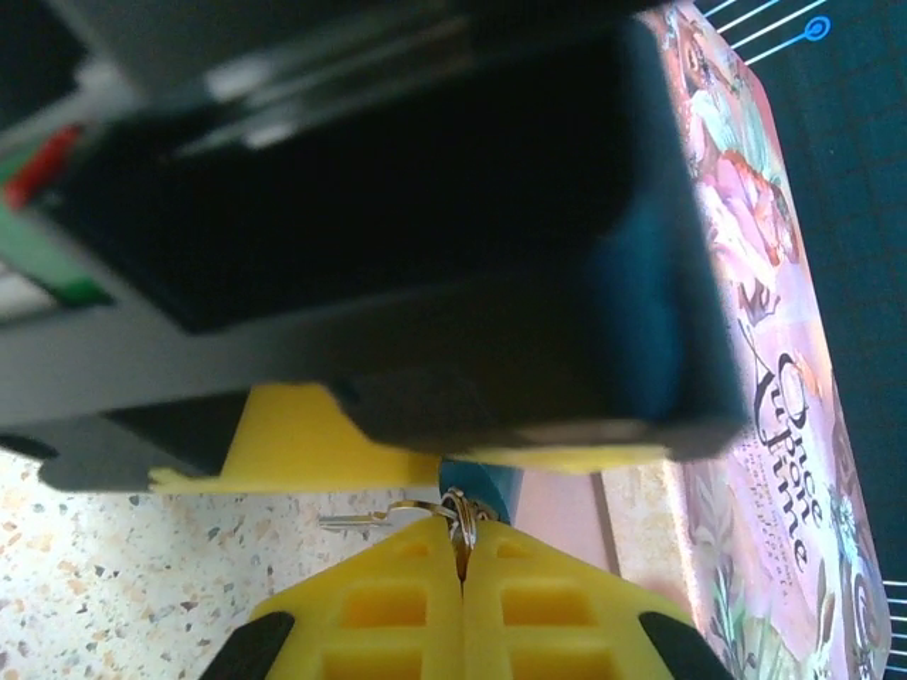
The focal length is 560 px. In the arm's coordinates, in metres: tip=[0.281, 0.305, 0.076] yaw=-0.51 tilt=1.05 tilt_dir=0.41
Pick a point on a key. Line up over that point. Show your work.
Key: at (454, 513)
Where the gripper would land: (273, 541)
Error right in the picture ≈ -0.003 m
Error up in the picture ≈ 0.006 m
Picture right, in the arm's axes = (cos(yaw), sin(yaw)) = (cos(-0.51), sin(-0.51)) = (0.873, -0.488)
Picture up, in the arm's axes = (-sin(yaw), cos(yaw)) = (0.488, 0.873)
Move = error right * picture right + error up * picture up = -0.003 * (0.873, -0.488) + 0.006 * (0.488, 0.873) = (0.000, 0.007) m
Target = tip + move = (0.281, 0.305) + (0.000, 0.007) = (0.281, 0.312) m
Distance to move = sqrt(0.000^2 + 0.007^2) = 0.007 m
Lined up already (within 0.02 m)? 0.007 < 0.02, so yes
